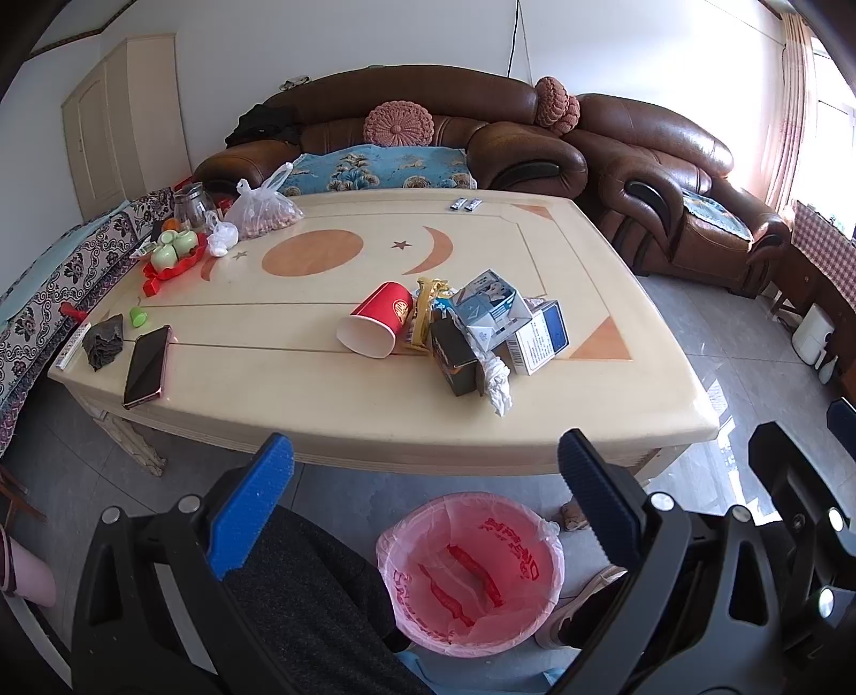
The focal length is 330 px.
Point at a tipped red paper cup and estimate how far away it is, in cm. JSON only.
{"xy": [374, 323], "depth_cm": 36.0}
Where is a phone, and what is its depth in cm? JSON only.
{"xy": [146, 367], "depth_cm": 35.8}
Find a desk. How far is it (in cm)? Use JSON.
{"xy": [267, 406], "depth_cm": 34.4}
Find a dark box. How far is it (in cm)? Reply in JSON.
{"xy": [455, 352], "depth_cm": 33.1}
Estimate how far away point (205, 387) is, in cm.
35.9
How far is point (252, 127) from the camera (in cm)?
133.4
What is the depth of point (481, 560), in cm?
57.1
